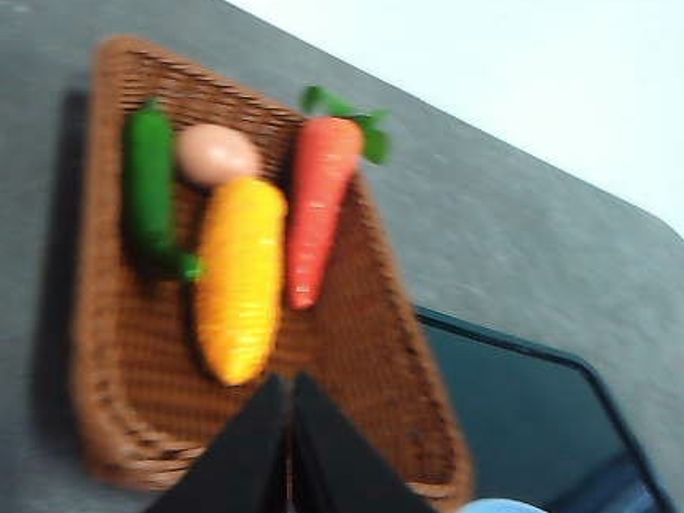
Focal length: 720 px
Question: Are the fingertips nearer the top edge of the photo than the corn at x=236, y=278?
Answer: No

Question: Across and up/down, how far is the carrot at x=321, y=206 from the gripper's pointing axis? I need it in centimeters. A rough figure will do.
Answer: Right by 2 cm, then down by 8 cm

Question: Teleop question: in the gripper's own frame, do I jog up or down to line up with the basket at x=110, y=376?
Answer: Down

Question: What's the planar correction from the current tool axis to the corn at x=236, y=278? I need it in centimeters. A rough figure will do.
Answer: Left by 3 cm, then down by 9 cm

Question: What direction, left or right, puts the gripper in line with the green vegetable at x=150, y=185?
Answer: Left

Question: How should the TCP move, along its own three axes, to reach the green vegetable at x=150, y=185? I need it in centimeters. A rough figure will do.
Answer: Left by 8 cm, then down by 5 cm, then forward by 28 cm

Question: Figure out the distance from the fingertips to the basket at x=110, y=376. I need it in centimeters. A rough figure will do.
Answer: Approx. 16 cm

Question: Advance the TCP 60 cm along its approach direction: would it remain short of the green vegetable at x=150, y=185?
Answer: No

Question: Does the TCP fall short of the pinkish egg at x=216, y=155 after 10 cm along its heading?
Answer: Yes

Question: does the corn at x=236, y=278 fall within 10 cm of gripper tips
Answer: No

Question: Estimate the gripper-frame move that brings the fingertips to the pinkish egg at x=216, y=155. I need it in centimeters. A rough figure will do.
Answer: Left by 5 cm, then down by 5 cm, then forward by 33 cm

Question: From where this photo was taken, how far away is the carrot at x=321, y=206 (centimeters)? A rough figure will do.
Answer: Approx. 46 cm

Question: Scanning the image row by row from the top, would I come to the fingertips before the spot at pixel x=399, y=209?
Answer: No

